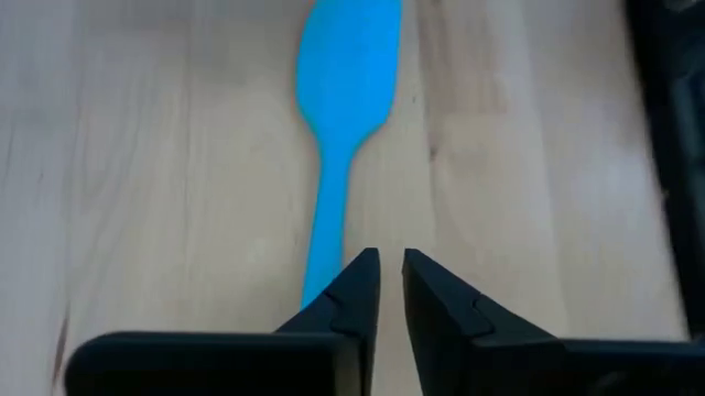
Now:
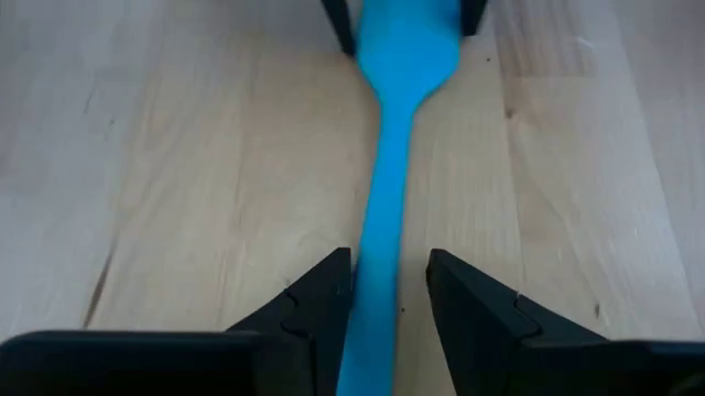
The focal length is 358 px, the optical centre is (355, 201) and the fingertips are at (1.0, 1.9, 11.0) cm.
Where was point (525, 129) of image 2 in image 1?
[446, 168]
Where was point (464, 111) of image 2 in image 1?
[392, 152]
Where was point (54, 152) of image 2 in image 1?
out of view
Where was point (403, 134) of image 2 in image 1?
[338, 182]
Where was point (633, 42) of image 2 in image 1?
[541, 77]
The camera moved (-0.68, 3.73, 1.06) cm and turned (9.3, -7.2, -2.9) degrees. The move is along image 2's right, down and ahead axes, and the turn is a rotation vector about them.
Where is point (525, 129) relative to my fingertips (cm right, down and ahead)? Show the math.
In image 1: (446, 168)
Lens distortion: small
Corrected for the turn = (446, 168) rotated by (-9.3, 7.2, 2.9) degrees = (496, 232)
Disparity in y = 232 - 129 = 103 px
Pixels from centre = 232 - 201 = 31 px
Depth = (focal length × move down - pixels from centre × move ahead) / disparity = (358 × 3.73 - 31 × 1.06) / 103 = (1335.34 - 32.86) / 103 = 1302.48 / 103 = 12.6 cm
Right of the camera = (x - centre x) × depth / focal length = (525 - 355) × 12.6 / 358 = 6.0 cm
Down from the camera = (y - centre y) × depth / focal length = (129 - 201) × 12.6 / 358 = -2.5 cm
From the fingertips = (right, down, depth) - fingertips = (6.0, -2.5, 12.6) - (1.0, 1.9, 11.0) = (5.0, -4.4, 1.6) cm
Between the fingers? no
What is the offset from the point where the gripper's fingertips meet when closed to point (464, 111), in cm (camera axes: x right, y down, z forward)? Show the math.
In image 1: (392, 152)
Lens distortion: small
Corrected for the turn = (392, 152) rotated by (-9.3, 7.2, 2.9) degrees = (439, 213)
Disparity in y = 213 - 111 = 102 px
Pixels from centre = 213 - 201 = 12 px
Depth = (focal length × move down - pixels from centre × move ahead) / disparity = (358 × 3.73 - 12 × 1.06) / 102 = (1335.34 - 12.72) / 102 = 1322.62 / 102 = 13.0 cm
Right of the camera = (x - centre x) × depth / focal length = (464 - 355) × 13.0 / 358 = 4.0 cm
Down from the camera = (y - centre y) × depth / focal length = (111 - 201) × 13.0 / 358 = -3.3 cm
From the fingertips = (right, down, depth) - fingertips = (4.0, -3.3, 13.0) - (1.0, 1.9, 11.0) = (3.0, -5.2, 2.0) cm
Between the fingers? no
